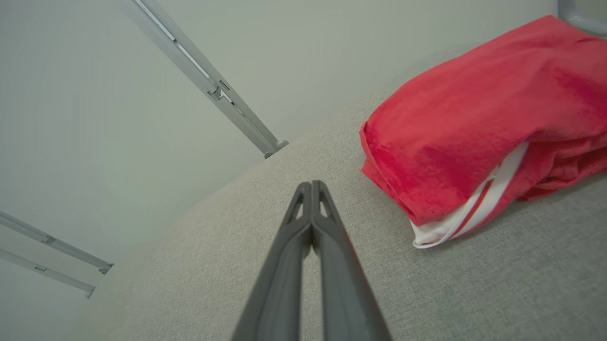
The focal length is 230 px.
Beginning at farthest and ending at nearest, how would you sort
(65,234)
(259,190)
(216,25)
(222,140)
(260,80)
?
(65,234), (222,140), (260,80), (216,25), (259,190)

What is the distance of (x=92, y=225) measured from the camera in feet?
3.096

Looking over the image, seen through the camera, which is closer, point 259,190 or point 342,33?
point 259,190

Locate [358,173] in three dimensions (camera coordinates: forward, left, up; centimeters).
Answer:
(28.9, -6.9, -0.6)

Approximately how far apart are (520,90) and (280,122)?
67.3 centimetres

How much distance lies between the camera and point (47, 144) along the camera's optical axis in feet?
2.379

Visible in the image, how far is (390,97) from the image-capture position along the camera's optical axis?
240mm

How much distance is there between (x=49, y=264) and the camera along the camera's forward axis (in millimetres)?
929

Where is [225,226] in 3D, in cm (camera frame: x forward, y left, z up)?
(38.2, 12.5, -9.5)

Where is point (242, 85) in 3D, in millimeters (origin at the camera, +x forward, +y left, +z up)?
(698, 181, 248)

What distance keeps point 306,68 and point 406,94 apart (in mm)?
515

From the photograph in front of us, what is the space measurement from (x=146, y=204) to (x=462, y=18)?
122.9 centimetres

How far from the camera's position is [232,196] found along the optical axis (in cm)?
45.4

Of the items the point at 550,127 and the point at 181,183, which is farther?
the point at 181,183

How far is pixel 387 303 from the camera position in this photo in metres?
0.183

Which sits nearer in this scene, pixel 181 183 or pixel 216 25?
pixel 216 25

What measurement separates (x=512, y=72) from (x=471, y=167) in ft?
0.263

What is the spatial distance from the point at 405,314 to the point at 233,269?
216 millimetres

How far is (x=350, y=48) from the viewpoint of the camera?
65.8 centimetres

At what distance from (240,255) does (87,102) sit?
72.7 cm

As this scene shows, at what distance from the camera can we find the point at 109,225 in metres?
0.954

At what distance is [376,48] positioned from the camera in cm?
66.5

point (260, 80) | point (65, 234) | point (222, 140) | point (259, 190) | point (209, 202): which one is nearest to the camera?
point (259, 190)
